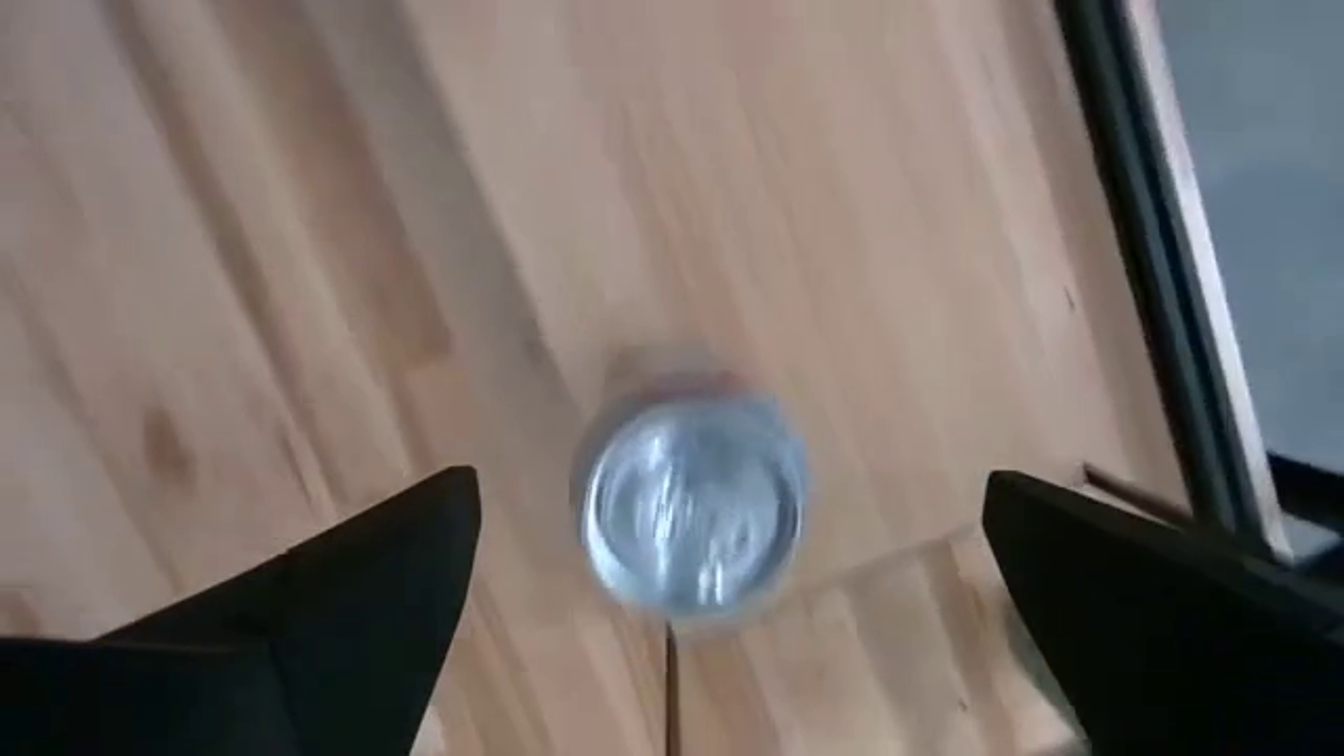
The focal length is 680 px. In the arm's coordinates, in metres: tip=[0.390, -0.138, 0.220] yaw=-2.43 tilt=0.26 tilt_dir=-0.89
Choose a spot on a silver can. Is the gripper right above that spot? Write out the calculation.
Silver can: at (694, 511)
Spot straight below the gripper: (726, 429)
Error right in the image ≈ -0.008 m
Error up in the image ≈ -0.020 m
Image right, in the arm's axes = (cos(yaw), sin(yaw)) = (cos(-2.43), sin(-2.43)) = (-0.757, -0.653)
Image up, in the arm's axes = (-sin(yaw), cos(yaw)) = (0.653, -0.757)
Move = error right × image right + error up × image up = -0.008 × (-0.757, -0.653) + (-0.020) × (0.653, -0.757) = (-0.007, 0.020) m
New position = tip + move = (0.390, -0.138) + (-0.007, 0.020) = (0.383, -0.118) m
Length of the move = √((-0.007)² + 0.020²) = 0.021 m
Lined up (within 0.02 m)? 0.021 ≥ 0.02, so no
